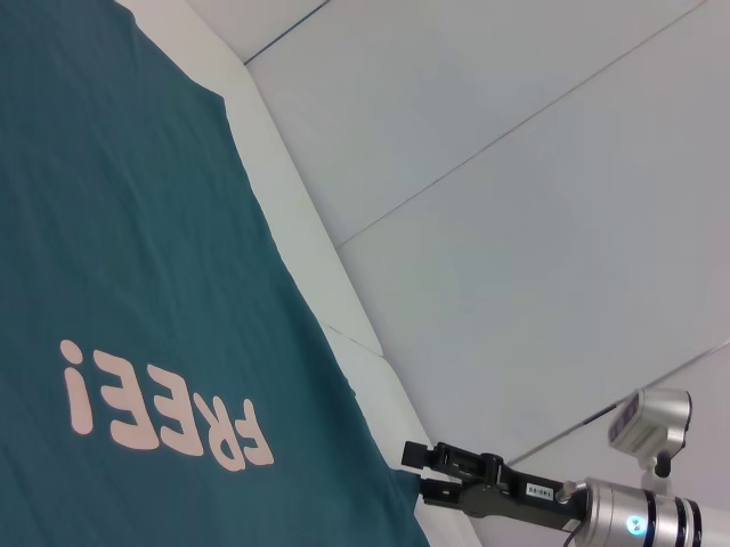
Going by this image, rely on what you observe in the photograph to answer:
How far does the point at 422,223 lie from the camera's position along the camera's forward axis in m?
0.966

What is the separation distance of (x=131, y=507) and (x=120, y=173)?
0.256 metres

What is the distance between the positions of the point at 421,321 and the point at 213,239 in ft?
1.370

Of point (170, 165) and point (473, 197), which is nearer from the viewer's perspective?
point (170, 165)

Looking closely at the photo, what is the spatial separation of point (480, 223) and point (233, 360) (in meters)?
0.537

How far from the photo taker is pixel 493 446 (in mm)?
846

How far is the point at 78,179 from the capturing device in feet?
1.394

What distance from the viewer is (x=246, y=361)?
49.9cm

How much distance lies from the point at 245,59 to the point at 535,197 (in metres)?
0.522

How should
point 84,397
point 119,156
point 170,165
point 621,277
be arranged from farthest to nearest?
point 621,277 > point 170,165 > point 119,156 > point 84,397

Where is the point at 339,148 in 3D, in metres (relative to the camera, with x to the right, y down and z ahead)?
(-0.027, -0.195, 1.042)

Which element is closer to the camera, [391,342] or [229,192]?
[229,192]

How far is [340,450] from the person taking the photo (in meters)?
0.557

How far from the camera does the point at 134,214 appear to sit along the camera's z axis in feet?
1.530

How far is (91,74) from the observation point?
1.750 feet

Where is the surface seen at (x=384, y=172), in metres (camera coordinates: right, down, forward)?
(0.040, -0.154, 1.006)

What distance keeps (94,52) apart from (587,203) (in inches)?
23.91

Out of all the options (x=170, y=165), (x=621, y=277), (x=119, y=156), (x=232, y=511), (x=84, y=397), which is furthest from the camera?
(x=621, y=277)

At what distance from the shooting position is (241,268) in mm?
589

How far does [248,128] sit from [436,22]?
34.4 cm

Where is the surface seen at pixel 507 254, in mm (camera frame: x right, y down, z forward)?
(196, -31, 910)

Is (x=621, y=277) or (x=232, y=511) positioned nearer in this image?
(x=232, y=511)

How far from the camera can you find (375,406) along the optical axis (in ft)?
2.428
